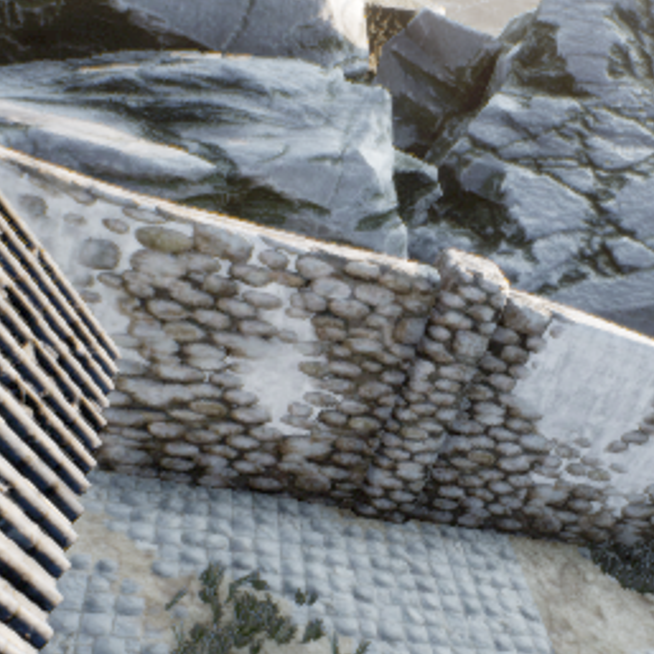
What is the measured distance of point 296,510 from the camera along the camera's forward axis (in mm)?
9321

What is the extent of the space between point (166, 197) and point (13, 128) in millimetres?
2082

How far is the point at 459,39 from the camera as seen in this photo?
18729 millimetres

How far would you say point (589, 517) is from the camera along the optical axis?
1003 cm

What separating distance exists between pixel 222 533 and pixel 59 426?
186 inches

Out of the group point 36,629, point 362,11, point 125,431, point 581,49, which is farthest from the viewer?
point 362,11

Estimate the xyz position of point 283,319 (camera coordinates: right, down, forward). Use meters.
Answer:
(-0.38, -0.05, 8.43)

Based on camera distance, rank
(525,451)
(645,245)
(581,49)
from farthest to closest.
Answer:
(581,49)
(645,245)
(525,451)

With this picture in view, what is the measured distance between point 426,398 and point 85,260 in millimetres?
3585

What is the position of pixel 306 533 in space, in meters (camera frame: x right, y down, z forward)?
(-0.20, 2.29, 9.01)

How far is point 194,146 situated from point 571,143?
641 centimetres

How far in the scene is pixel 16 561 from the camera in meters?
3.42

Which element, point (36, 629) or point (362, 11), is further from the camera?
point (362, 11)

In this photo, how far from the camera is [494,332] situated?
8.68 metres

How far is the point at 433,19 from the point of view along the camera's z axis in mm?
19364

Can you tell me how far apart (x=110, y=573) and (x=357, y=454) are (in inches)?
113

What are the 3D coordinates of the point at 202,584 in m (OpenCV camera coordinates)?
(-1.15, 2.46, 7.87)

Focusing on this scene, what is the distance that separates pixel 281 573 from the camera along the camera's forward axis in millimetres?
8327

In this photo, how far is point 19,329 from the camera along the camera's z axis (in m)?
4.38

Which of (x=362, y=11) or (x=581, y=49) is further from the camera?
(x=362, y=11)

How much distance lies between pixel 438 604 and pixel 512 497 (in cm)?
188

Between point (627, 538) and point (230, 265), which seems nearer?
point (230, 265)

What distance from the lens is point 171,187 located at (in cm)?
1121
